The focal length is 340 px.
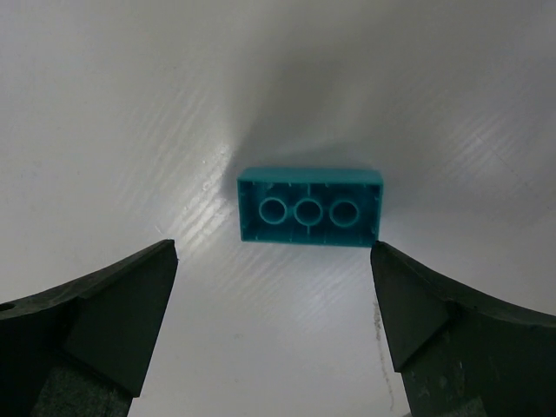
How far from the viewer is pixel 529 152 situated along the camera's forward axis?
0.15 metres

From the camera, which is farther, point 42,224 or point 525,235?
point 42,224

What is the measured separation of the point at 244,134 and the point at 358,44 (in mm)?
65

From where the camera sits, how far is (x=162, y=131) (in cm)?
17.0

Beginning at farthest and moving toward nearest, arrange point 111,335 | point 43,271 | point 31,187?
1. point 43,271
2. point 31,187
3. point 111,335

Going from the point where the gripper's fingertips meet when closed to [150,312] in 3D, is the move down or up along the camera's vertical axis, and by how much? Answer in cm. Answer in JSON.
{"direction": "down", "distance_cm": 1.9}

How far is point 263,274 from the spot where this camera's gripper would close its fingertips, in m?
0.05

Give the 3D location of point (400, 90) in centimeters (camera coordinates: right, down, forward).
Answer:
(5.1, -5.1, 14.9)

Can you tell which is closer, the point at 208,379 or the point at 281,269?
the point at 281,269

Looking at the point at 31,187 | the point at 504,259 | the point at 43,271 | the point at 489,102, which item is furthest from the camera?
the point at 43,271

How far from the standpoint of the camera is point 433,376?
8.8cm

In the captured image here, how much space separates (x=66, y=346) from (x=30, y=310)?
0.01m

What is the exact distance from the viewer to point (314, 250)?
0.601 ft

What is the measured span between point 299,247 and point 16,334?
5.28 inches

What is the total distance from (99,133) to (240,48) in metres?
0.09

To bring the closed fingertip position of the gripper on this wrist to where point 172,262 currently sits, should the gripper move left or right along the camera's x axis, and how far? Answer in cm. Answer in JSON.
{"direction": "left", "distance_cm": 4.3}

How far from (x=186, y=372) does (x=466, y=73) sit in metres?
0.24

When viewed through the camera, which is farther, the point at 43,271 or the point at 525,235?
the point at 43,271

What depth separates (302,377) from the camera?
0.715ft

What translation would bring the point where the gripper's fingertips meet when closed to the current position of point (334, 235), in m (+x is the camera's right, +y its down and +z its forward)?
(0.028, -0.005, 0.009)

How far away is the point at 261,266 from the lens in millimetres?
191

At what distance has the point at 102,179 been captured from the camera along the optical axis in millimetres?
184

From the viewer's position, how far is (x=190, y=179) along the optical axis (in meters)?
0.18

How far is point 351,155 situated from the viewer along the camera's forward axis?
0.532 ft

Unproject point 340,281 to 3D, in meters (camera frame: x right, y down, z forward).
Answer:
(0.030, 0.041, 0.188)

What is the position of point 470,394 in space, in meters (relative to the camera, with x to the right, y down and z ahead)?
(0.039, 0.040, 0.072)

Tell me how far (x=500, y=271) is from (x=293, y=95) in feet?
0.45
